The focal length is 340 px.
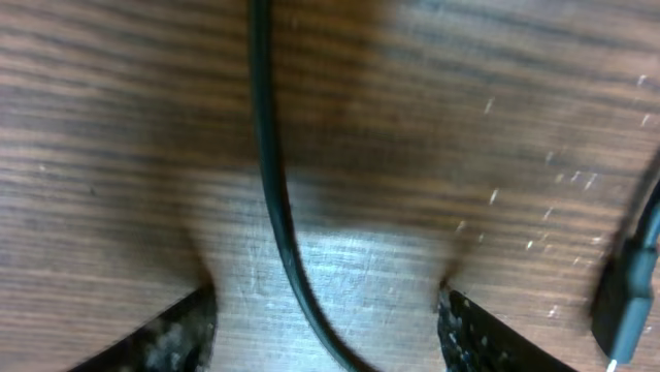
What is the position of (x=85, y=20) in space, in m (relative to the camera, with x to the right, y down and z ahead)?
(-0.046, -0.031, 0.062)

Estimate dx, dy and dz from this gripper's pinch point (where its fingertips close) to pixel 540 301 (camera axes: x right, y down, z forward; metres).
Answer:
(0.063, 0.000, 0.002)

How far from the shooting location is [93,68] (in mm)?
66

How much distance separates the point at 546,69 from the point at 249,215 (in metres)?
0.072

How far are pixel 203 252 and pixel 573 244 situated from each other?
98 mm

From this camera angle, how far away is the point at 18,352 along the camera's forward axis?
4.23 inches

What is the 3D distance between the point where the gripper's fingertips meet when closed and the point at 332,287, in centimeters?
0.6

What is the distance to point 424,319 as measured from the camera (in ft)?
0.331

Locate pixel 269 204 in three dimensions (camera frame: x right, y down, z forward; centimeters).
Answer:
(-1.5, 0.4, 8.0)

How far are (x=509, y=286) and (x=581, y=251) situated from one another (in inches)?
0.80

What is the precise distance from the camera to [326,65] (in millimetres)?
66

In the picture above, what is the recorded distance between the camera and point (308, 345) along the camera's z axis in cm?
10.6

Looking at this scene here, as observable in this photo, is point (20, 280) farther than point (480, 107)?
Yes

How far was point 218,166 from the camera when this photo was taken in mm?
76

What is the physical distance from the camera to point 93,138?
0.073 meters

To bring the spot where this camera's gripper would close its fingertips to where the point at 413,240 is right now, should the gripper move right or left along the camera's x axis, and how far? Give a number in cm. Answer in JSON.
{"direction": "right", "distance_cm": 2.2}

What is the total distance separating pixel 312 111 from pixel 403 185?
0.027 metres

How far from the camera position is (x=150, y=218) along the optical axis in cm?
8.3

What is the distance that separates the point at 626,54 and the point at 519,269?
0.183 feet

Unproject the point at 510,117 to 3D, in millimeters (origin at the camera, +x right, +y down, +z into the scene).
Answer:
(38, -15, 71)

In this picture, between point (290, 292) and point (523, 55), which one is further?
point (290, 292)

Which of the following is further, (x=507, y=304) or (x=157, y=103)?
(x=507, y=304)

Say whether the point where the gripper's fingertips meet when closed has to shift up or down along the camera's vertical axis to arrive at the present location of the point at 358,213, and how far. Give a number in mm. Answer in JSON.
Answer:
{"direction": "up", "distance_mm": 27}

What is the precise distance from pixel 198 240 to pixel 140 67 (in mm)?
43

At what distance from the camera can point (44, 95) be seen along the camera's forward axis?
6.8 centimetres
